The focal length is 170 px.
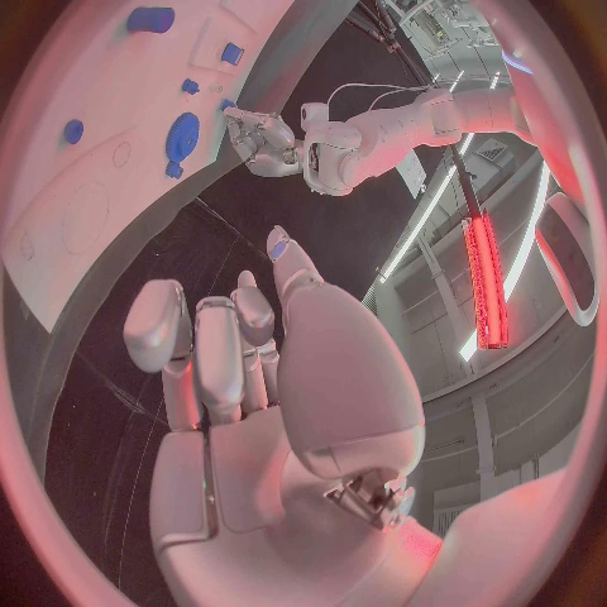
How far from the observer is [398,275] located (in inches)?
111.85

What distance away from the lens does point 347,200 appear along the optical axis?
999 mm

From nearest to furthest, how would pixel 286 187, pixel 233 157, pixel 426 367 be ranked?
pixel 233 157
pixel 286 187
pixel 426 367

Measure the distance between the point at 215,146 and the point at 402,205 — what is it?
1.262 metres

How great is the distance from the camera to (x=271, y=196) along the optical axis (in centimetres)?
93.4

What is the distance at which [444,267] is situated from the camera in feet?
7.172

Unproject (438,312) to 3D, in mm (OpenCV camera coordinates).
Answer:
(2313, 139, 2252)

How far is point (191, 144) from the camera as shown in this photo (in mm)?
183

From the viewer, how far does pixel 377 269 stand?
4.113ft

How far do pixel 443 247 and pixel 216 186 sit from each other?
3383mm

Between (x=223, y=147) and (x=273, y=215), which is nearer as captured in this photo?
(x=223, y=147)

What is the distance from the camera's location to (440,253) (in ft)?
7.637

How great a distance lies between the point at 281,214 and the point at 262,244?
19.2 centimetres

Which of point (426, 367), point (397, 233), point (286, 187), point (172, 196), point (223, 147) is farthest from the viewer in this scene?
point (426, 367)

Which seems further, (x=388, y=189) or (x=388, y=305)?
(x=388, y=305)

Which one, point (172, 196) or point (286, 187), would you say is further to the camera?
point (286, 187)

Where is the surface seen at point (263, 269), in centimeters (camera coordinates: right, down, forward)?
(-20.7, -15.9, 102.1)

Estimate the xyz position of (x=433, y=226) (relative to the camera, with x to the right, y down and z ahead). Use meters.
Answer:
(2.704, -1.208, 2.653)

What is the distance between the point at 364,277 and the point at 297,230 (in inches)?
23.88

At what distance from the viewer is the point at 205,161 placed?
0.288 m

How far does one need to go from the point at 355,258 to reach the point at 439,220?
2.919 metres

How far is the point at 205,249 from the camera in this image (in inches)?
31.41

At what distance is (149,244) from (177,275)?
0.582 feet
